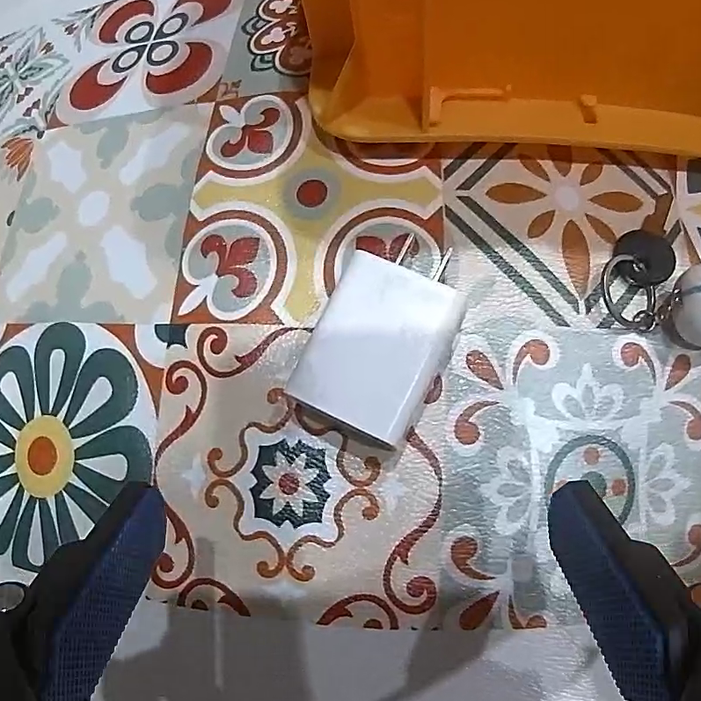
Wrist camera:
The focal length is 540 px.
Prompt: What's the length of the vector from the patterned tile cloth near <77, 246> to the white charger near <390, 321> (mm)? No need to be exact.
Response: 133 mm

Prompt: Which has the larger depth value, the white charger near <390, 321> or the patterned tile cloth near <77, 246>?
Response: the patterned tile cloth

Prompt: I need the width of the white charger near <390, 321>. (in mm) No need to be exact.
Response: 36 mm

